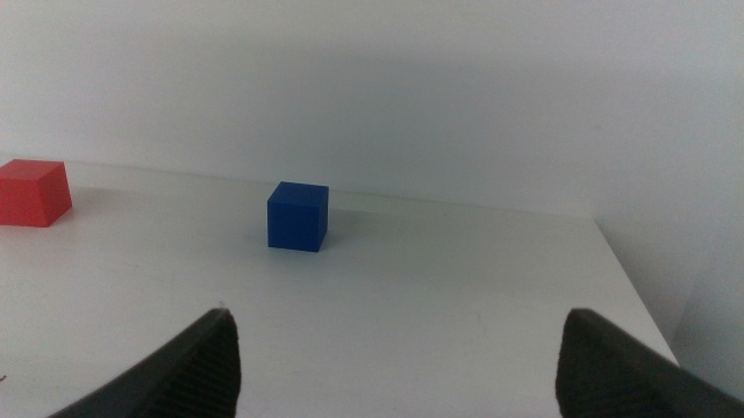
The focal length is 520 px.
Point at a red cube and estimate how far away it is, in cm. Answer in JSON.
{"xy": [33, 193], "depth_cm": 50.5}
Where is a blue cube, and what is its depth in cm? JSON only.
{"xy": [298, 217], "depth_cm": 50.0}
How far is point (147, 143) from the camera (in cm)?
67.1
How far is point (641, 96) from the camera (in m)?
0.581
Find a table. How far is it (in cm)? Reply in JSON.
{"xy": [512, 290], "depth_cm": 48.3}
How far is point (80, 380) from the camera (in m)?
0.343
